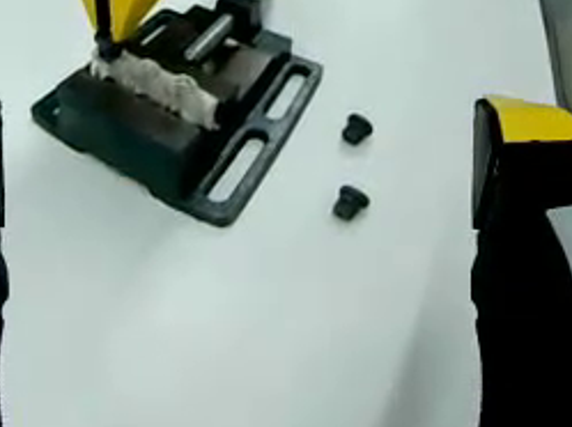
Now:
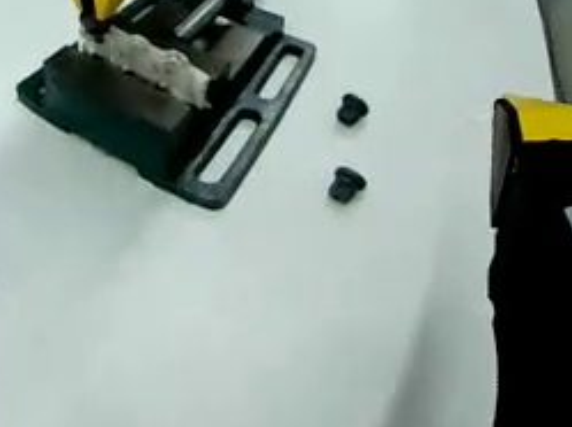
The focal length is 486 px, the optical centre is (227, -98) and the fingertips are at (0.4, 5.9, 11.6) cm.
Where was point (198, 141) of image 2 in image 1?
[207, 160]
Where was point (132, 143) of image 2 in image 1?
[143, 163]
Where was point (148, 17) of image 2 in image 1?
[159, 38]
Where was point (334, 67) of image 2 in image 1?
[340, 87]
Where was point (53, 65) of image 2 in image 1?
[67, 87]
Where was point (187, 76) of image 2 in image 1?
[196, 99]
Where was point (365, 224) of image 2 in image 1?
[367, 240]
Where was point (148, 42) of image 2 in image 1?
[159, 66]
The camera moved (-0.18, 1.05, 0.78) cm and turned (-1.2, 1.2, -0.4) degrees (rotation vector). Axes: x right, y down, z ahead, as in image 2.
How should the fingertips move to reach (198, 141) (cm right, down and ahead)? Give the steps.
Same point in image 1: (207, 160)
Lens distortion: too large to triangulate
Depth ≈ 22.8 cm
Right of the camera ≈ -1.5 cm
Down from the camera ≈ 12.3 cm
From the fingertips = (right, down, depth) - fingertips = (-1.5, 12.3, 22.8) - (0.4, 5.9, 11.6) = (-1.9, 6.4, 11.2) cm
Between the fingers? no
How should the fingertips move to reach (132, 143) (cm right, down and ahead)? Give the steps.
Same point in image 1: (143, 163)
Lens distortion: too large to triangulate
Depth ≈ 21.1 cm
Right of the camera ≈ -4.6 cm
Down from the camera ≈ 11.7 cm
From the fingertips = (right, down, depth) - fingertips = (-4.6, 11.7, 21.1) - (0.4, 5.9, 11.6) = (-5.0, 5.8, 9.5) cm
Between the fingers? no
